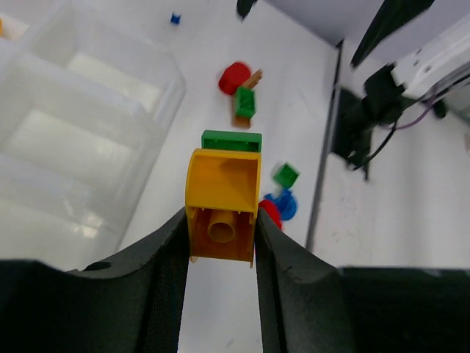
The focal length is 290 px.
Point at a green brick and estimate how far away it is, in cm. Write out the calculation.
Pixel: (214, 140)
Edges: (202, 139), (261, 143)
Span in pixels = sqrt((261 - 202)^2 + (143 - 139)^2) = 59 px
Actual span: about 3.2 cm
Depth = focal length * actual span / span in pixels = 290 * 3.2 / 59 = 15.7 cm
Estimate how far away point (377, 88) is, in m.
0.52
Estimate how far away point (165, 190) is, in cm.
40.5
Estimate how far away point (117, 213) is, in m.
0.32
